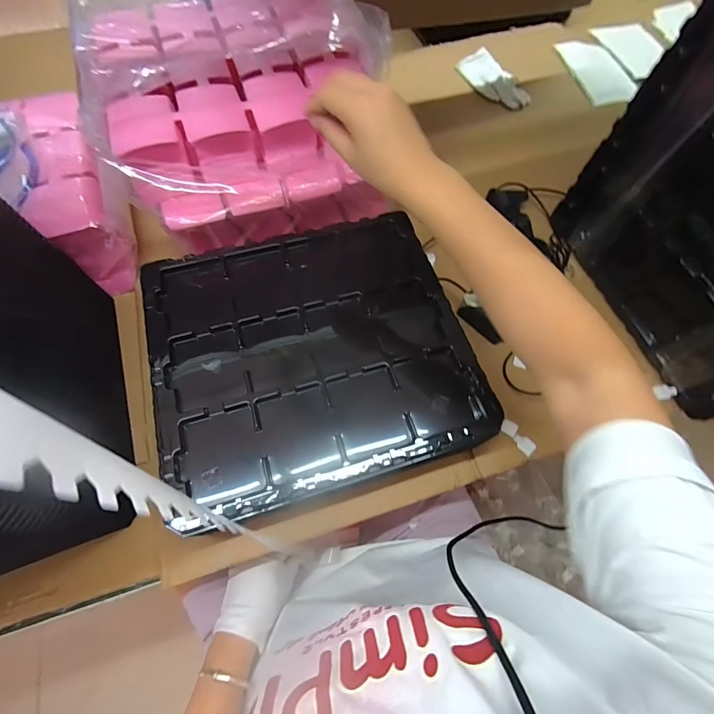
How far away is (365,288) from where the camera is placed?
0.532m

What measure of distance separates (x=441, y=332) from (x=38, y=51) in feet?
3.592

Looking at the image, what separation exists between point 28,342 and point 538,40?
110.6 centimetres

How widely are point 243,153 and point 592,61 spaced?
2.701ft

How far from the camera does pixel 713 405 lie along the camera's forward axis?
460 millimetres

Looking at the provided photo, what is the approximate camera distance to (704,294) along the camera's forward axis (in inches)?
17.22

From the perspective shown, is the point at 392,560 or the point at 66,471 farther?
the point at 392,560

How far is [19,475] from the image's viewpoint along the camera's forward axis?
0.339 ft

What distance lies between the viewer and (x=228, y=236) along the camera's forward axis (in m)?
0.540

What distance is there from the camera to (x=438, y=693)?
8.42 inches

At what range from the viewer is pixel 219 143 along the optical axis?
0.444 metres

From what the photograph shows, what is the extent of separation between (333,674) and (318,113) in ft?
1.480

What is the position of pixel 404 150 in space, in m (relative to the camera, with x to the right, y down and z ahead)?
(0.040, -0.175, 0.311)

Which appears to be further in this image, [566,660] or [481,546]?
[481,546]

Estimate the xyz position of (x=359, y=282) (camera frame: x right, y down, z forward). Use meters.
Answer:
(0.004, -0.108, 0.537)

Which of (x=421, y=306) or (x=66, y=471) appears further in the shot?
(x=421, y=306)

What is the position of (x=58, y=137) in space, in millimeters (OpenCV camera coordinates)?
(-429, -315, 528)

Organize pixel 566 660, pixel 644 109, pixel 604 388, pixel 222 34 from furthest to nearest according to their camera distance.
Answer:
pixel 222 34 → pixel 644 109 → pixel 604 388 → pixel 566 660

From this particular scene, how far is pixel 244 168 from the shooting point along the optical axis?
0.484 m

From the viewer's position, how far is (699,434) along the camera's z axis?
4.097 ft

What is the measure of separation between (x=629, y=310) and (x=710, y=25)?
31.7 cm

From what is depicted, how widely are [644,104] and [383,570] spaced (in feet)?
2.109

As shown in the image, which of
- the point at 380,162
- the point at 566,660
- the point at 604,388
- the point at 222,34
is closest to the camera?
the point at 566,660
